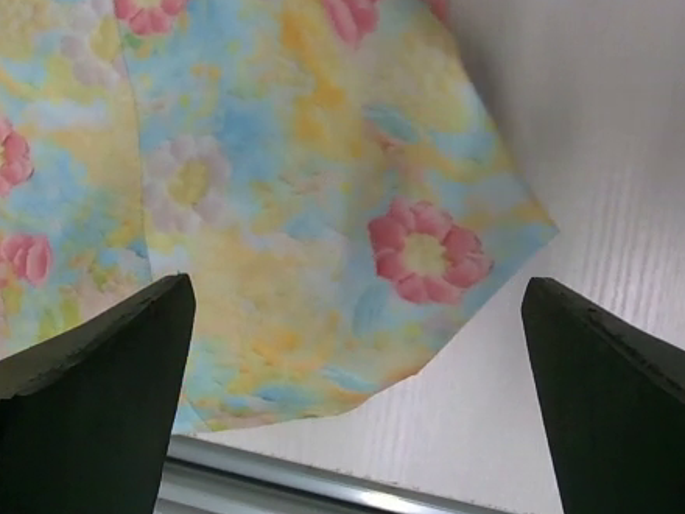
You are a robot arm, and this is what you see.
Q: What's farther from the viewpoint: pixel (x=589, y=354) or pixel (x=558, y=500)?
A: Pixel (x=558, y=500).
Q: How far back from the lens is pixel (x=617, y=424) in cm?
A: 9.9 cm.
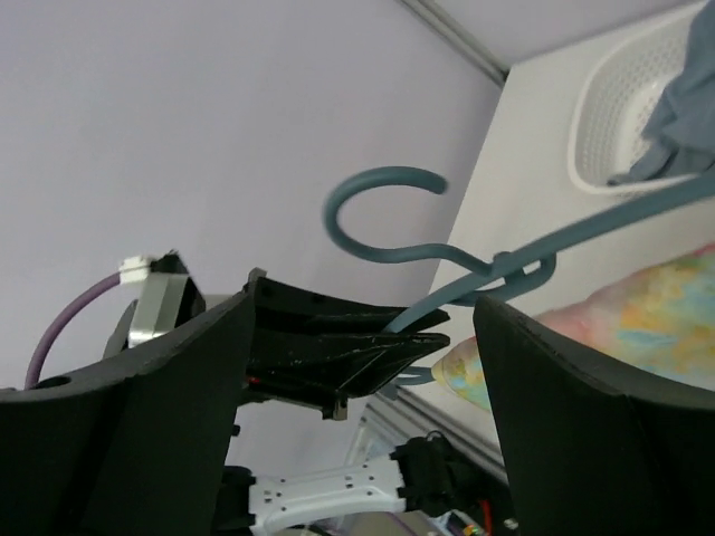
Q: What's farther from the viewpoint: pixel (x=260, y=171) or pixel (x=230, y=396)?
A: Pixel (x=260, y=171).
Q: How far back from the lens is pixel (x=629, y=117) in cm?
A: 63.2 cm.
